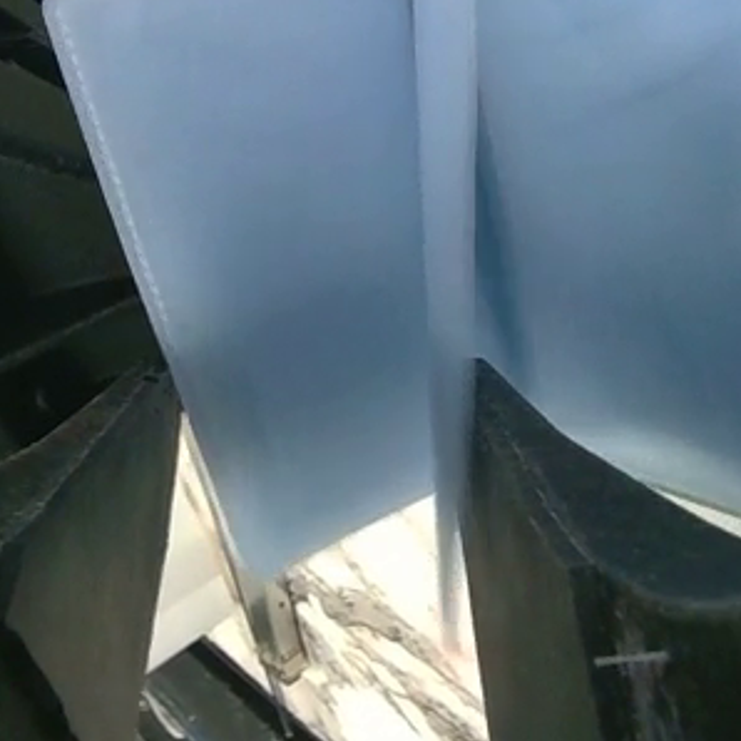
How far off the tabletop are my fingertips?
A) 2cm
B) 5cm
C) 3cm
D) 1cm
B
